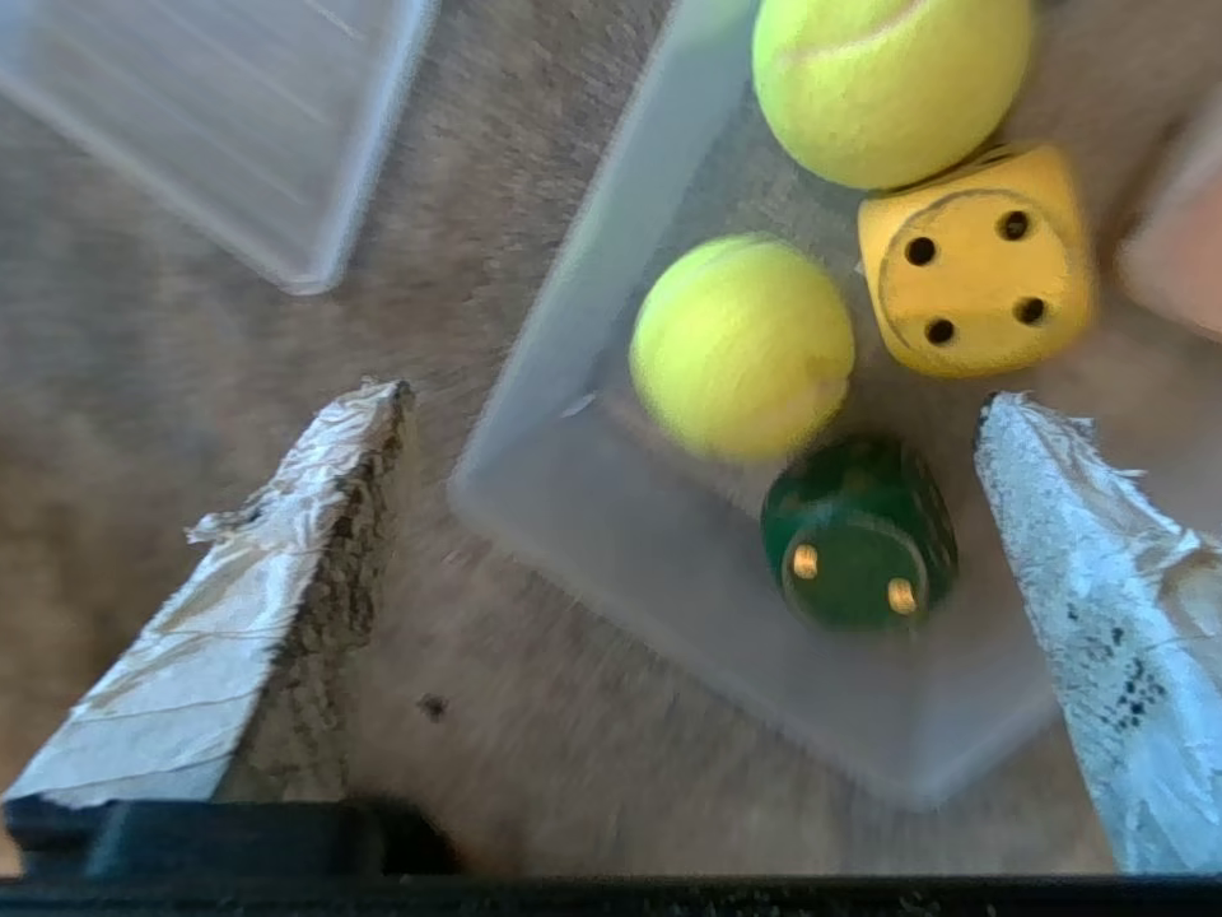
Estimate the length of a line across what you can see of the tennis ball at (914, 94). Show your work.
True span ~ 6.3 cm
Edges: (756, 94), (1015, 94)
Apparent span = 1015 - 756 = 259 px
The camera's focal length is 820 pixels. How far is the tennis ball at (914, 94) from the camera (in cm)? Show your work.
Distance from the camera = focal length * true span / apparent span = 820 * 6.3 / 259 = 19.9 cm
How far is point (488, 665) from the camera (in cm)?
41.3
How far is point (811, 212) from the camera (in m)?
0.267
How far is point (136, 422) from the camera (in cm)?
42.4
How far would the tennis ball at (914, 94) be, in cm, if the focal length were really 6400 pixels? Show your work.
Distance from the camera = focal length * true span / apparent span = 6400 * 6.3 / 259 = 155.7 cm
